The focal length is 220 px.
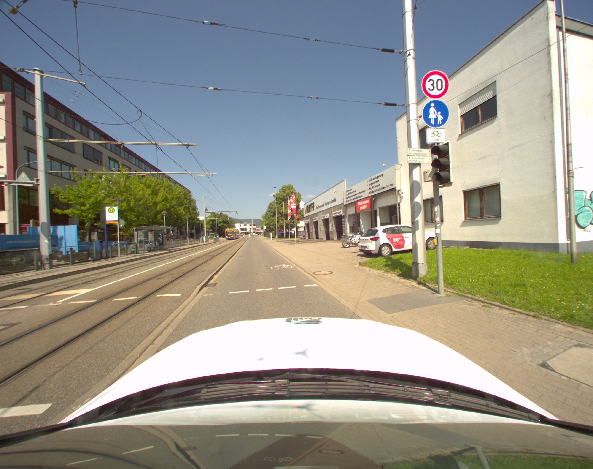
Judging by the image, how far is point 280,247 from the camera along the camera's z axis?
73.5 ft

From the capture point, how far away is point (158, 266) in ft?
36.9

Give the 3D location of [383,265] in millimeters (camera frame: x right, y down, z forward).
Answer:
(2953, 1151, 7930)

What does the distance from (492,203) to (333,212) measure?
737 inches

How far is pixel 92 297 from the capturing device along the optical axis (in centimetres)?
567

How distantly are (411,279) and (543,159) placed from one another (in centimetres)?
707

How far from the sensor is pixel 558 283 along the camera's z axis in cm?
438

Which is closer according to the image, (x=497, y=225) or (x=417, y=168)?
(x=417, y=168)

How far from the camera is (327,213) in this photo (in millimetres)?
30339

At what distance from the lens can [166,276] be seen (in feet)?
27.2

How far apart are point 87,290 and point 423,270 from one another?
9.72 meters

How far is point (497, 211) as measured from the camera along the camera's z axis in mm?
9825

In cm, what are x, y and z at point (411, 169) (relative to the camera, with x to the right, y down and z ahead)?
(315, -178, 629)

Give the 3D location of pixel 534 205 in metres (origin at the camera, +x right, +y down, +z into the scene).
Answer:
(8.67, -0.99, 8.22)

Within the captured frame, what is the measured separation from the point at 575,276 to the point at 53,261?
1910 centimetres

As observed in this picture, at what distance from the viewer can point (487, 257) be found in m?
6.97

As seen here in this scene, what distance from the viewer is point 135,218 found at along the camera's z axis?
2647cm

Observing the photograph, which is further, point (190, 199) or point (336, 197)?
point (190, 199)

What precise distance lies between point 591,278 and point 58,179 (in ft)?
132

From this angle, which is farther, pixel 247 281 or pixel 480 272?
pixel 247 281

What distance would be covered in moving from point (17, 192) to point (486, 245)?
125 ft

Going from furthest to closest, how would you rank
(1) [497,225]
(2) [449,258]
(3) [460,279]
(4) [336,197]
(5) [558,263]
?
(4) [336,197] → (1) [497,225] → (2) [449,258] → (5) [558,263] → (3) [460,279]

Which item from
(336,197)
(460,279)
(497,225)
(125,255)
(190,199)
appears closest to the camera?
(460,279)
